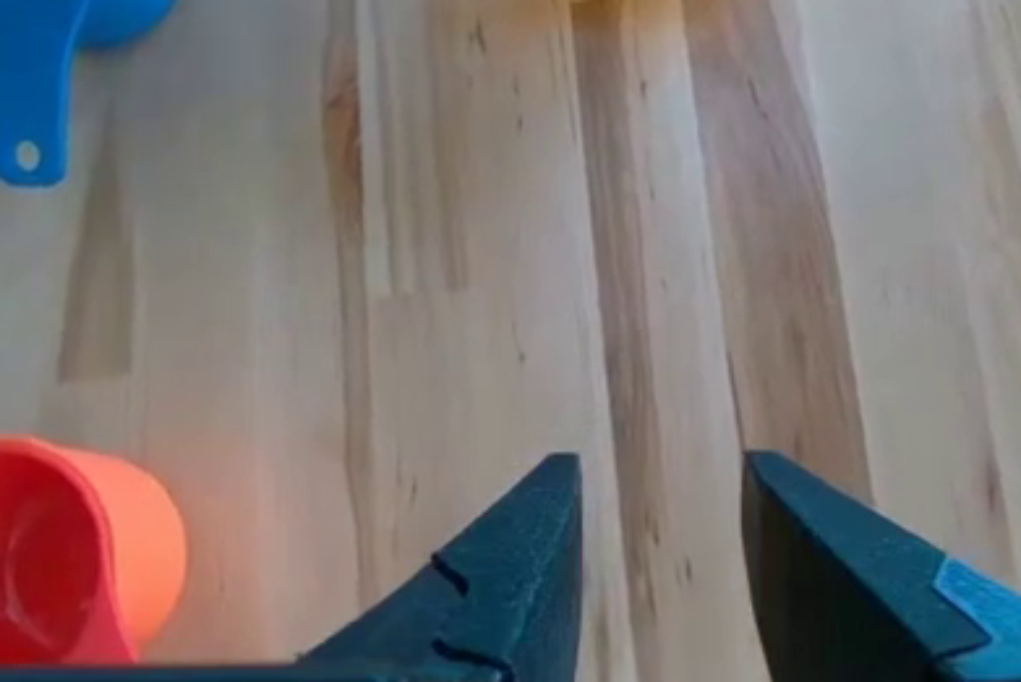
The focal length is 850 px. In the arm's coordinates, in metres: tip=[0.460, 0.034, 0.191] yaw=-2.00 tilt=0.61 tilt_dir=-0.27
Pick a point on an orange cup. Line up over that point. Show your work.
Orange cup: pixel (27, 539)
Going straight down, the gripper lands at: (679, 524)
Offset right in the picture: about -0.232 m
Offset up in the picture: about -0.007 m
Picture right, in the arm's axes = (cos(yaw), sin(yaw)) = (cos(-2.00), sin(-2.00)) = (-0.416, -0.909)
Picture up, in the arm's axes = (-sin(yaw), cos(yaw)) = (0.909, -0.416)
Move = offset right * picture right + offset up * picture up = -0.232 * (-0.416, -0.909) + (-0.007) * (0.909, -0.416) = (0.090, 0.214) m
New position = tip + move = (0.460, 0.034) + (0.090, 0.214) = (0.550, 0.248) m
Length of the move = sqrt(0.090^2 + 0.214^2) = 0.232 m
Lined up before the move (within 0.02 m)? 0.232 >= 0.02, so no
